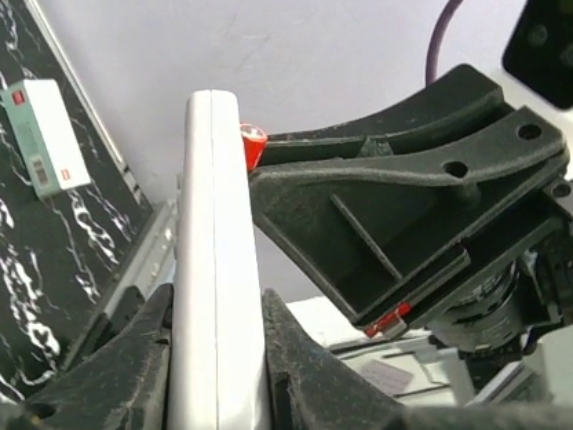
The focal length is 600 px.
the spot at (219, 211) camera distance = 0.129 m
line length the spot at (37, 179) to the spot at (90, 39) = 0.248 m
depth order the spot at (37, 179) vs the spot at (11, 359) - farther = The spot at (37, 179)
depth to the spot at (90, 39) = 0.735 m
